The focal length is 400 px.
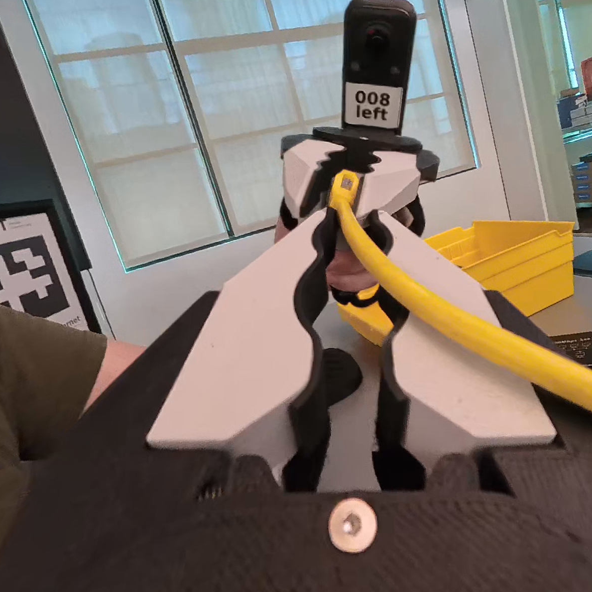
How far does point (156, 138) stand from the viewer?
2.79 metres

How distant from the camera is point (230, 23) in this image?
2.76 metres

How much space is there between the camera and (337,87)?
3.01 metres

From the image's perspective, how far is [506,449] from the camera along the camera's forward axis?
62 mm

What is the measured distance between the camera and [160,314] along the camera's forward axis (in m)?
2.92

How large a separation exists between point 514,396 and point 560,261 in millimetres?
528

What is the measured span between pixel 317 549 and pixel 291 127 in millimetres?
3208

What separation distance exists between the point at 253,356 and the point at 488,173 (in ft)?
12.79

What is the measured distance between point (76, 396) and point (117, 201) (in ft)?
8.77

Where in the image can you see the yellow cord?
[555, 369]

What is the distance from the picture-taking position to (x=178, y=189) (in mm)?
2873

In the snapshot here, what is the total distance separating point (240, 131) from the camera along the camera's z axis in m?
2.90

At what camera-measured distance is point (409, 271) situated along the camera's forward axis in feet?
0.33

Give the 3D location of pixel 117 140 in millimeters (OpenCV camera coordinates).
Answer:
(-1144, -1039, 2747)

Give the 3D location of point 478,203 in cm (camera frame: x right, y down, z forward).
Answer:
(166.0, -84.9, 338.8)

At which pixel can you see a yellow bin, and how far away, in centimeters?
(503, 257), 46.2 centimeters
